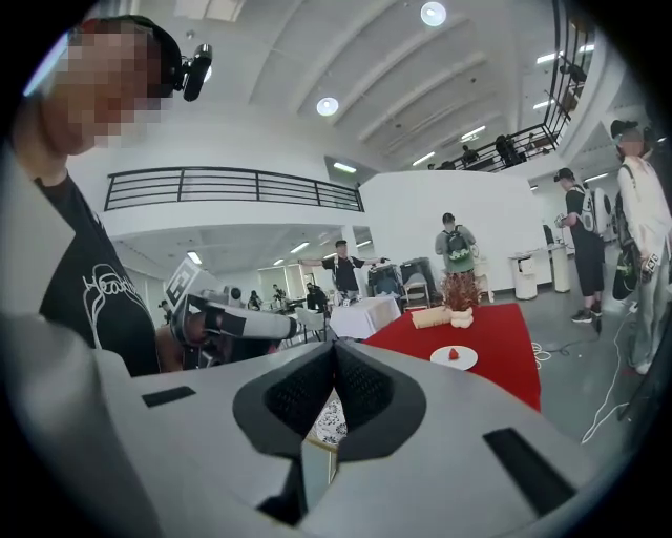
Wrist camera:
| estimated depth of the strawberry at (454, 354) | 0.409 m |
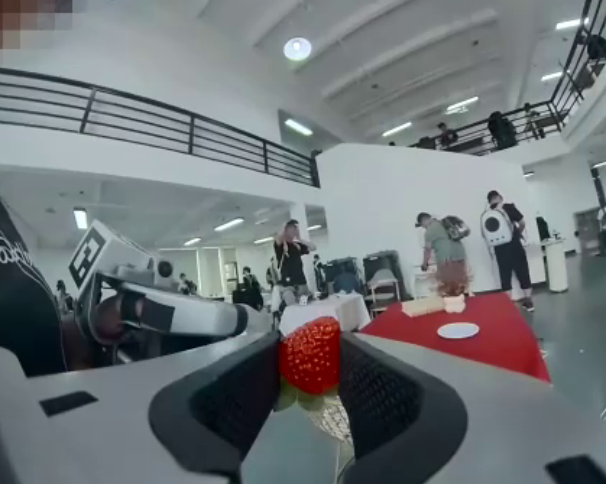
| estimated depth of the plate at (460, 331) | 0.679 m |
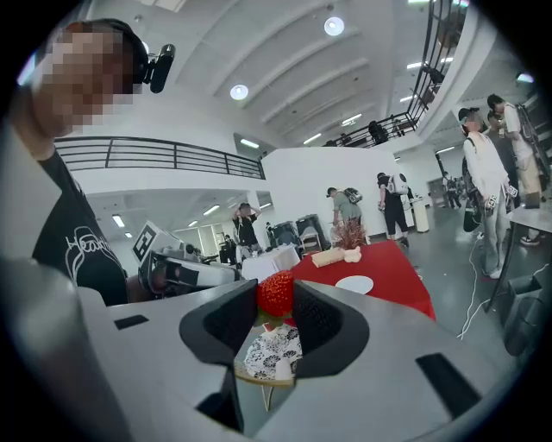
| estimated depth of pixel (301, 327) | 0.088 m |
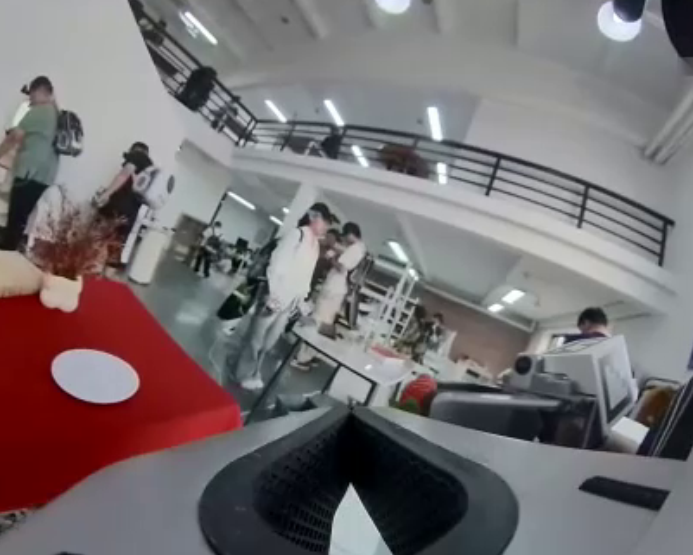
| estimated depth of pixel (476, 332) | 5.545 m |
